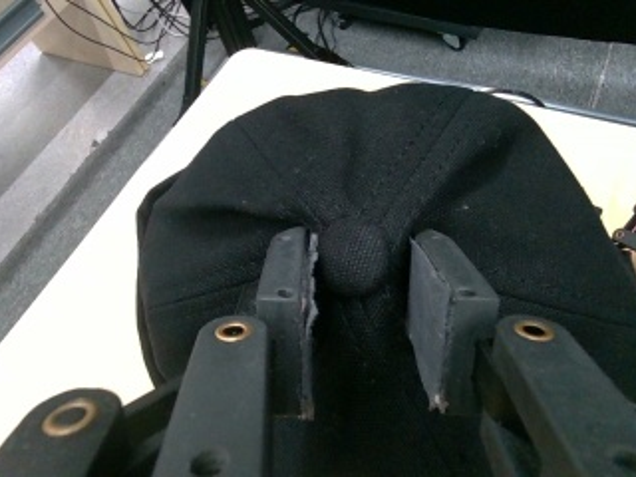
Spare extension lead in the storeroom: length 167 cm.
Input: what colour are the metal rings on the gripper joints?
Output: They're a brass or gold colour.
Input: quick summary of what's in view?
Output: A gripper's two jaws are on either side of the button on top of a black cap, which lies on a pale table above a grey floor with some cables.
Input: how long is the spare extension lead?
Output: 167 cm
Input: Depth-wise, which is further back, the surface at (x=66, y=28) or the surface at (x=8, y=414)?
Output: The surface at (x=66, y=28)
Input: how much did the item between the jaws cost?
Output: I can't tell its price from a photo.
